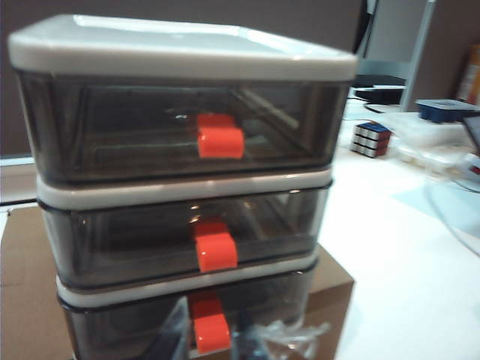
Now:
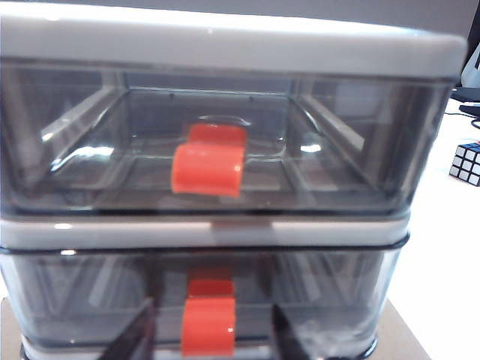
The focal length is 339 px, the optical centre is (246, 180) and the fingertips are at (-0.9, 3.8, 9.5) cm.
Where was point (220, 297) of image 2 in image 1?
[220, 233]
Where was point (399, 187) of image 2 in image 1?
[323, 150]
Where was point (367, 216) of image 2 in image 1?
[307, 169]
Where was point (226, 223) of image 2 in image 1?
[222, 180]
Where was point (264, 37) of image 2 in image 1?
[247, 59]
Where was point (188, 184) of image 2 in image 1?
[212, 150]
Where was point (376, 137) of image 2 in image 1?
[307, 119]
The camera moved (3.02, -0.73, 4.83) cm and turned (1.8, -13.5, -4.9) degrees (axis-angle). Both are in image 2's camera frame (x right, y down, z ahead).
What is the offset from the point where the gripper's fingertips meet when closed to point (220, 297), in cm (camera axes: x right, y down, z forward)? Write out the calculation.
In image 1: (220, 233)
Lens distortion: small
With the camera's turn undone = (220, 233) rotated by (-1.8, 13.5, 4.9) degrees = (295, 245)
Shift in x = 295 - 220 = 75 px
Pixels from centre = 295 - 246 = 49 px
Depth = (focal length * move right - pixels from centre * move ahead) / shift = (339 * 3.02 - 49 * 4.83) / 75 = (1023.78 - 236.67) / 75 = 787.11 / 75 = 10.5 cm
Right of the camera = (x - centre x) * depth / focal length = (220 - 246) * 10.5 / 339 = -0.8 cm
Down from the camera = (y - centre y) * depth / focal length = (297 - 180) * 10.5 / 339 = 3.6 cm
From the fingertips = (right, down, depth) - fingertips = (-0.8, 3.6, 10.5) - (-0.9, 3.8, 9.5) = (0.1, -0.2, 1.0) cm
Between the fingers? maybe
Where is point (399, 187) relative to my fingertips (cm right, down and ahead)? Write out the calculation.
In image 1: (323, 150)
Lens distortion: small
With the camera's turn undone = (323, 150) rotated by (-1.8, 13.5, 4.9) degrees = (415, 169)
Shift in y = 169 - 187 = -18 px
Pixels from centre = 169 - 180 = -11 px
Depth = (focal length * move down - pixels from centre * move ahead) / shift = (339 * (-0.73) - (-11) * 4.83) / (-18) = (-247.47 - (-53.13)) / (-18) = -194.34 / (-18) = 10.8 cm
Right of the camera = (x - centre x) * depth / focal length = (399 - 246) * 10.8 / 339 = 4.9 cm
Down from the camera = (y - centre y) * depth / focal length = (187 - 180) * 10.8 / 339 = 0.2 cm
From the fingertips = (right, down, depth) - fingertips = (4.9, 0.2, 10.8) - (-0.9, 3.8, 9.5) = (5.8, -3.6, 1.3) cm
Between the fingers? no
